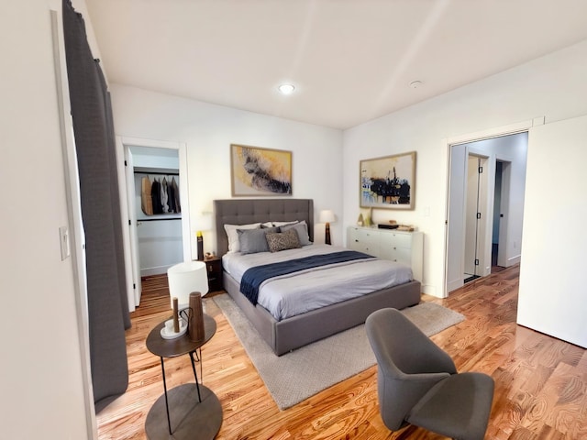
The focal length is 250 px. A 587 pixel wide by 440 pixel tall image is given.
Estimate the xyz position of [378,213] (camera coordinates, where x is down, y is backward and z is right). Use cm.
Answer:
(-12, -433, 149)

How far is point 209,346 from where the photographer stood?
2312 mm

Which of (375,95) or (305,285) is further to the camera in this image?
(375,95)

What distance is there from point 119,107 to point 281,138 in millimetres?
2248

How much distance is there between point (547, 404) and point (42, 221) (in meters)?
2.94

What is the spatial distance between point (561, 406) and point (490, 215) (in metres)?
3.25

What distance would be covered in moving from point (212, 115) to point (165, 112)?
24.4 inches

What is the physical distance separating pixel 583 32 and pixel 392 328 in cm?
294

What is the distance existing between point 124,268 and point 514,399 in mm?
3415

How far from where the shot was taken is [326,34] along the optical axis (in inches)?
82.0

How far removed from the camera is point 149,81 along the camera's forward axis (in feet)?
9.45

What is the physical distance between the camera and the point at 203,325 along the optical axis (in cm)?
149

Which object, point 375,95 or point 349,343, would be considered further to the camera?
point 375,95

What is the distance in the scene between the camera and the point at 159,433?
1423 millimetres

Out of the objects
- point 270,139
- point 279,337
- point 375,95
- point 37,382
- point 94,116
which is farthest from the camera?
point 270,139

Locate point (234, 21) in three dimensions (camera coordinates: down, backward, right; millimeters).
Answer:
(-1548, -1925, -461)

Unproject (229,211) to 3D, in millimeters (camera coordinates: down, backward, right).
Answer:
(-133, -3762, -971)

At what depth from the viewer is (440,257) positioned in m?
3.39

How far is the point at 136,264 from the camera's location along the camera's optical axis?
10.4 feet

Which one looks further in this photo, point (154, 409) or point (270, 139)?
point (270, 139)

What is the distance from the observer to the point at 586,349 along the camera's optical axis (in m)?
2.21

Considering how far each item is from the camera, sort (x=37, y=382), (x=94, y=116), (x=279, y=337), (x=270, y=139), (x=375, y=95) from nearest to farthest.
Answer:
(x=37, y=382) < (x=94, y=116) < (x=279, y=337) < (x=375, y=95) < (x=270, y=139)

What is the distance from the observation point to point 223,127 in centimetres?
369
